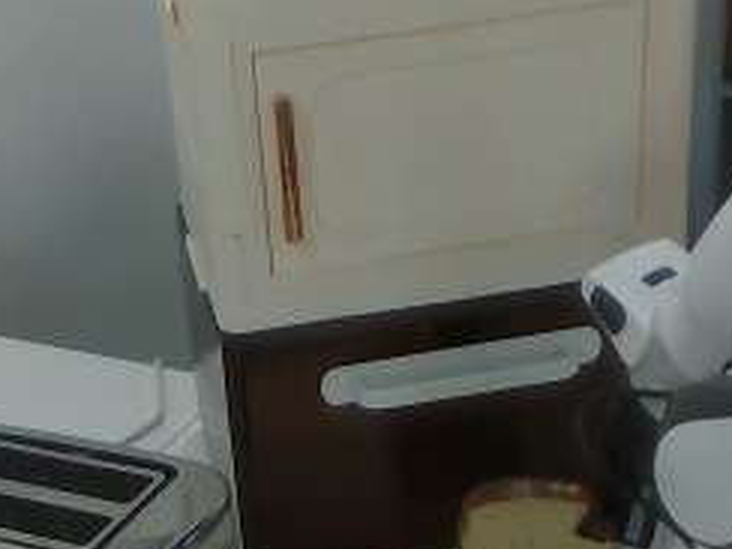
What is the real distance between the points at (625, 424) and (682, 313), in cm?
10.6
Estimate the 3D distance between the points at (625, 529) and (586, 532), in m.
0.097
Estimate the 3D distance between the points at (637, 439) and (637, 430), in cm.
0.7
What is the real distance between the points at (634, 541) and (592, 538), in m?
0.090
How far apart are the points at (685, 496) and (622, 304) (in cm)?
18.1
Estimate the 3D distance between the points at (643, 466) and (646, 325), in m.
0.101
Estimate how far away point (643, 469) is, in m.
1.114
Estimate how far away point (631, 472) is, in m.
1.142
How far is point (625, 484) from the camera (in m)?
1.149
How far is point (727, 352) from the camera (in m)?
0.999
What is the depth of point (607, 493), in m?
1.174
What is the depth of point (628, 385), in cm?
110.1
